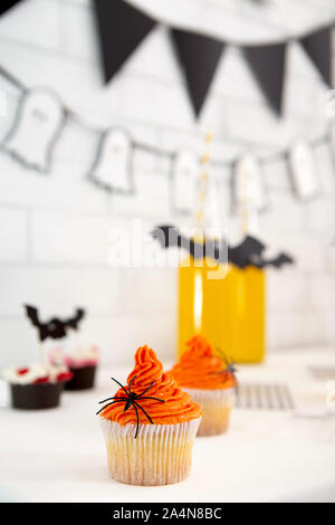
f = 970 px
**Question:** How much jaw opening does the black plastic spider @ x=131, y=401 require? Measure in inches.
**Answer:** 1.7 inches

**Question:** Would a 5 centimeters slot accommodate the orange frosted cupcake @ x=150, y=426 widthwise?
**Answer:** no

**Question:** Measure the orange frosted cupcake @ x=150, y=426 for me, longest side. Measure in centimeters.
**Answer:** 9.2 centimeters

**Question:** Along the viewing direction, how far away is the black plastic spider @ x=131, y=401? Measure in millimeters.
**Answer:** 658 millimeters

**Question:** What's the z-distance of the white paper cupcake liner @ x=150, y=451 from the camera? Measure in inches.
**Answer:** 25.4 inches

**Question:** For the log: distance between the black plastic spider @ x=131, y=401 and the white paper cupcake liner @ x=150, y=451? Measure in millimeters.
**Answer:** 37 millimeters

